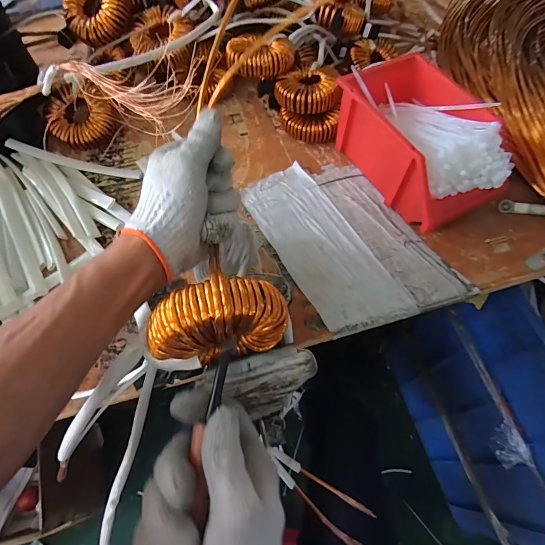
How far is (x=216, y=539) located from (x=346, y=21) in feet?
2.462

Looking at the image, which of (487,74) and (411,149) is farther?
(487,74)

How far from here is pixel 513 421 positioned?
656 mm

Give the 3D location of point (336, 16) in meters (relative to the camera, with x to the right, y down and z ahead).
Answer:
(0.113, -0.456, 0.622)

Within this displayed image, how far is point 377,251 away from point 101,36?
1.877 feet

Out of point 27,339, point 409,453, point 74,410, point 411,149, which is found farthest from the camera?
point 409,453

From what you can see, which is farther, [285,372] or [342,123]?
[342,123]

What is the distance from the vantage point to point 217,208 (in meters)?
0.316

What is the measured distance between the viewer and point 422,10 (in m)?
0.824

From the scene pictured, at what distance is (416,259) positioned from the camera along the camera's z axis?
506mm

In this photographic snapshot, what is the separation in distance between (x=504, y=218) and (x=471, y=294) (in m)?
0.160

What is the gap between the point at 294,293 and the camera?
0.473 metres

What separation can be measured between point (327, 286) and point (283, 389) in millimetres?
207

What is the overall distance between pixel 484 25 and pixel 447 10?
0.401ft

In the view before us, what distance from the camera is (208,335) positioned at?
25.4 cm

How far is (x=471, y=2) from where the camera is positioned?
811mm

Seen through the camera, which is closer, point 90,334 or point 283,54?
point 90,334

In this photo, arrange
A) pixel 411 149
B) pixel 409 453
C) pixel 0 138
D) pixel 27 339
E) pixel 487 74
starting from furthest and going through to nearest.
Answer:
pixel 409 453
pixel 487 74
pixel 0 138
pixel 411 149
pixel 27 339

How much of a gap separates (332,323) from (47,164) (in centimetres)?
51.3

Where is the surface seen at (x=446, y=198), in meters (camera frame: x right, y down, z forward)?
(0.241, -0.103, 0.485)

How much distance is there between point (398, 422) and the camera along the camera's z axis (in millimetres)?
1159

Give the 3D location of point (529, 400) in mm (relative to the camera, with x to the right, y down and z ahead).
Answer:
(449, 224, 609)

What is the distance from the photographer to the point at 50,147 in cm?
58.5
